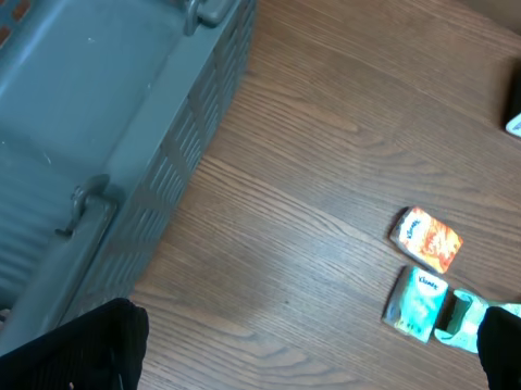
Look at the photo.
Input: The gripper tips — how far from the grey basket at pixel (99, 77)? Give it in mm. Roughly is fine.
Output: 416
